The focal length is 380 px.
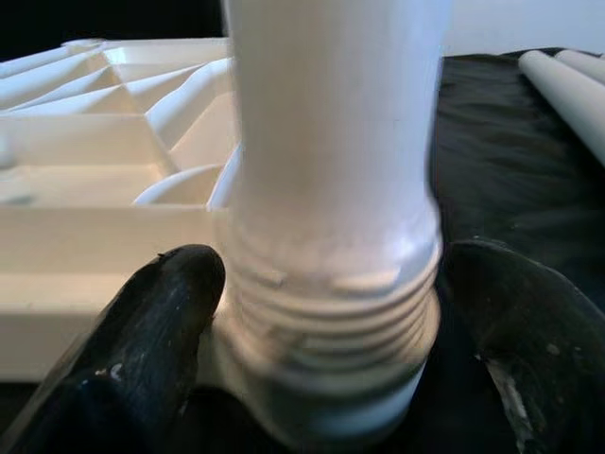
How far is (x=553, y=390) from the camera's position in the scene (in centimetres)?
6.3

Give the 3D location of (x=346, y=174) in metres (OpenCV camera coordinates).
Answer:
(0.007, -0.008, 0.067)

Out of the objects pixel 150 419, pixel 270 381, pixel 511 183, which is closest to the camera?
pixel 150 419

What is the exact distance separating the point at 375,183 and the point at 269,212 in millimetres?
21

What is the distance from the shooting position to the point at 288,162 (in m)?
0.069

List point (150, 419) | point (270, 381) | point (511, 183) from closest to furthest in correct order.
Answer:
point (150, 419) → point (270, 381) → point (511, 183)

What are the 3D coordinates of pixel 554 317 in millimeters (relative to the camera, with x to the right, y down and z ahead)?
(41, 16, 63)

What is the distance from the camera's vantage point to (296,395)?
82mm

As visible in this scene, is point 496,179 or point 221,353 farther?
point 496,179

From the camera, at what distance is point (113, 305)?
6.8 centimetres

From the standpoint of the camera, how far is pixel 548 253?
0.577 feet

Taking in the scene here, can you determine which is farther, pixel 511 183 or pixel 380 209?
pixel 511 183

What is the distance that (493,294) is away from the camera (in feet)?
0.253

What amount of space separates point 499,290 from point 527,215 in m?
0.155

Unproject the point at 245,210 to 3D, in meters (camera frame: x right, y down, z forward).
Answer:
(-0.011, -0.002, 0.073)

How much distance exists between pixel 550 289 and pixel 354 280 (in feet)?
0.113

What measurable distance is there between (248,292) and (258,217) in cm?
1.6

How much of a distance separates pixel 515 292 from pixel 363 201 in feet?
0.110

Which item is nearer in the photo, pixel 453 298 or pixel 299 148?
pixel 299 148

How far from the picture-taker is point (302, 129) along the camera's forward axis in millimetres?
63

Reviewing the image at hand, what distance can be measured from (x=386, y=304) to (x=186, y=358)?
39 millimetres

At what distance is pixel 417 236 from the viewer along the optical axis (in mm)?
83

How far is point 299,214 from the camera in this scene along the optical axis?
7.1cm
